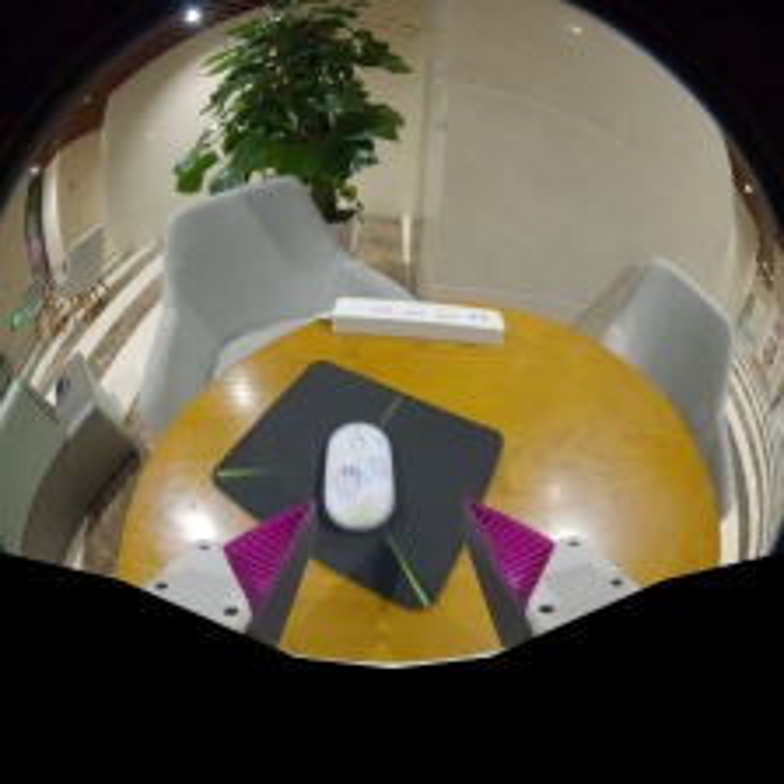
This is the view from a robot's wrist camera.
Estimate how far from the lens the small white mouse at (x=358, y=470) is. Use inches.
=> 10.0 inches
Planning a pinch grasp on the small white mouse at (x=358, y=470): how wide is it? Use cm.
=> 5.4 centimeters
